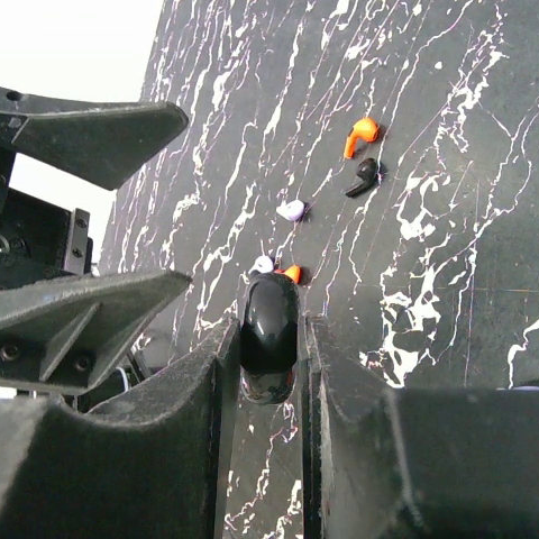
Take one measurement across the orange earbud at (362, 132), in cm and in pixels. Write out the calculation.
Actual size ~ 2.6 cm
Edge pixels: (345, 146), (375, 123)
Apparent size = sqrt((375 - 345)**2 + (146 - 123)**2) = 38 px
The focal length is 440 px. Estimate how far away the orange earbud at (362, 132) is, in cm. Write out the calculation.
Distance from the camera = focal length * actual size / apparent size = 440 * 2.6 / 38 = 30.1 cm
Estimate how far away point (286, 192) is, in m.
0.380
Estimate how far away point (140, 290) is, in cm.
16.9
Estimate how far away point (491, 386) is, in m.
0.232
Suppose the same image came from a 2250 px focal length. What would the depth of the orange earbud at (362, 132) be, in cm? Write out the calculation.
Distance from the camera = focal length * actual size / apparent size = 2250 * 2.6 / 38 = 153.9 cm
